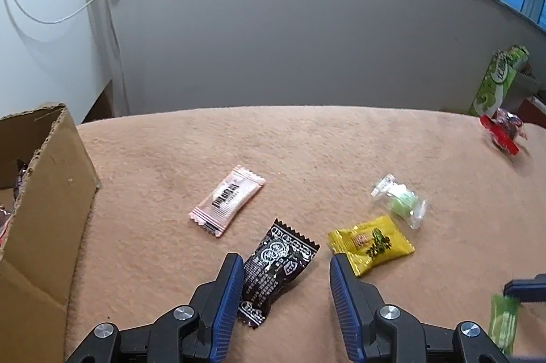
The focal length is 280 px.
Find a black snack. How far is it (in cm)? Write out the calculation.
Pixel: (283, 253)
Edges: (247, 259), (284, 285)
Size in pixels = √((284 - 247)² + (285 - 259)²) = 45 px
Real size ≈ 2.1 cm
Depth = focal length · real size / size in pixels = 280 · 2.1 / 45 = 13.1 cm
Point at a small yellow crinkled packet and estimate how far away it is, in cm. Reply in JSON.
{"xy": [372, 243], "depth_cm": 13.9}
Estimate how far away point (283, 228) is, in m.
0.132
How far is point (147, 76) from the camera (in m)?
0.561
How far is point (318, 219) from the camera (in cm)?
15.8
